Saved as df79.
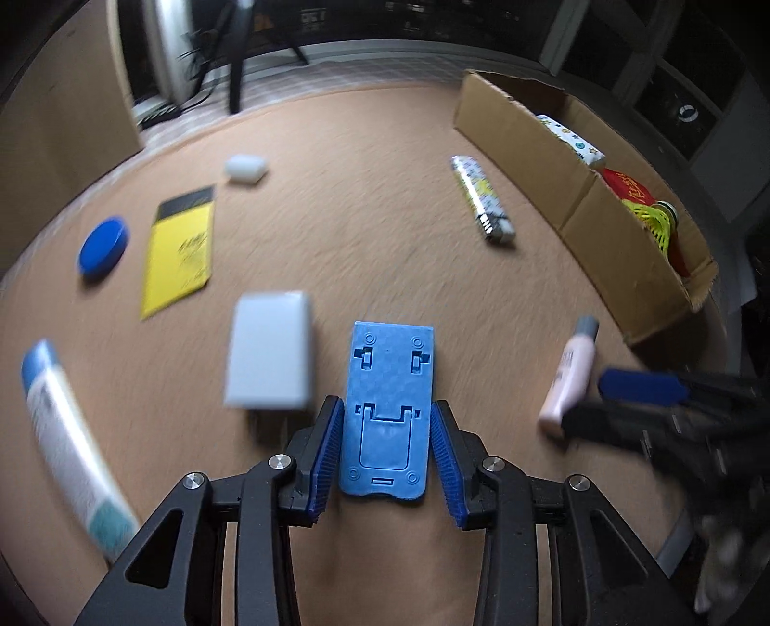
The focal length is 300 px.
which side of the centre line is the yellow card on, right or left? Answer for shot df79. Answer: left
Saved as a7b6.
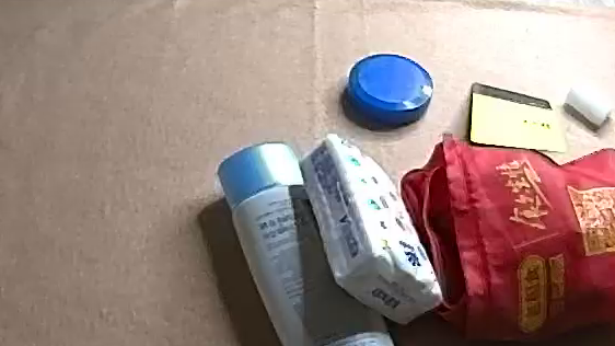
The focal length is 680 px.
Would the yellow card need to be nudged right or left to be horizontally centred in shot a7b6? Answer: left
